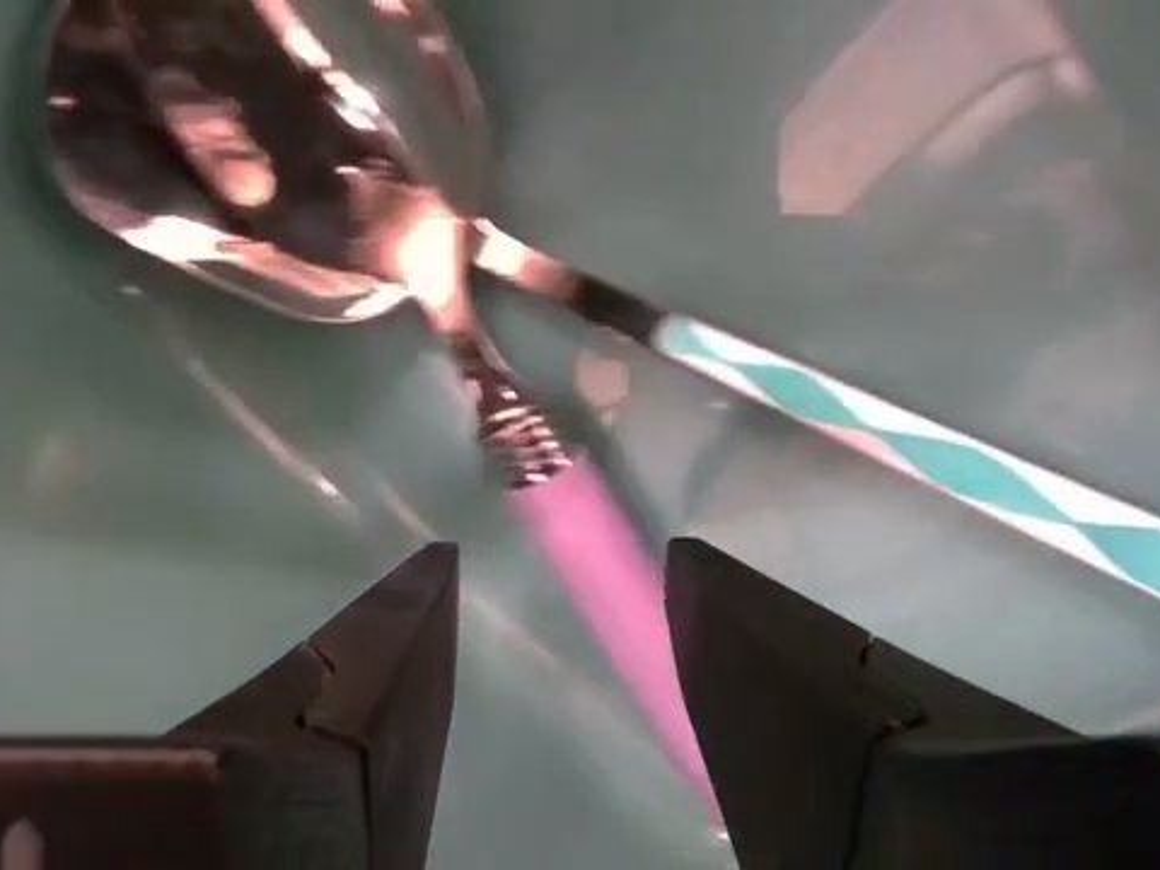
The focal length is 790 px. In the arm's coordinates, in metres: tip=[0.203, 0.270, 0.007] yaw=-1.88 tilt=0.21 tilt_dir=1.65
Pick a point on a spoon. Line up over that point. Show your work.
Spoon: at (332, 238)
Where the gripper would land: (580, 544)
Gap right in the image: about -0.033 m
Gap up in the image: about 0.045 m
Image right, in the arm's axes = (cos(yaw), sin(yaw)) = (cos(-1.88), sin(-1.88)) = (-0.304, -0.953)
Image up, in the arm's axes = (-sin(yaw), cos(yaw)) = (0.953, -0.304)
Move = gap right * image right + gap up * image up = -0.033 * (-0.304, -0.953) + 0.045 * (0.953, -0.304) = (0.053, 0.018) m
New position = tip + move = (0.203, 0.270) + (0.053, 0.018) = (0.256, 0.288) m
Distance to move = sqrt(0.053^2 + 0.018^2) = 0.056 m
Lined up before the move (within 0.02 m)? 0.056 >= 0.02, so no
